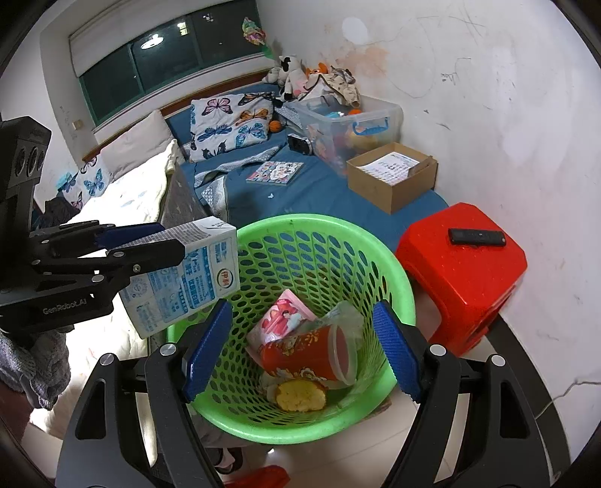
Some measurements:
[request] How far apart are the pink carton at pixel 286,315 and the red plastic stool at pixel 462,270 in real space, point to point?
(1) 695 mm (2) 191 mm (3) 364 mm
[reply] (3) 364 mm
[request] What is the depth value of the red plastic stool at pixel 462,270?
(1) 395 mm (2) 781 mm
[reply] (1) 395 mm
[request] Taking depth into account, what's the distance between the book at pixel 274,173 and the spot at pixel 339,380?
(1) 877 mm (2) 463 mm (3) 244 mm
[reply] (1) 877 mm
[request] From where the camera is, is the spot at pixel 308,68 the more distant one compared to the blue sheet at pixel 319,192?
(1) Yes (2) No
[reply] (1) Yes
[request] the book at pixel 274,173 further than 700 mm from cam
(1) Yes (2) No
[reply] (1) Yes
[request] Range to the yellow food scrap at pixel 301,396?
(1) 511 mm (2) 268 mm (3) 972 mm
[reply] (2) 268 mm
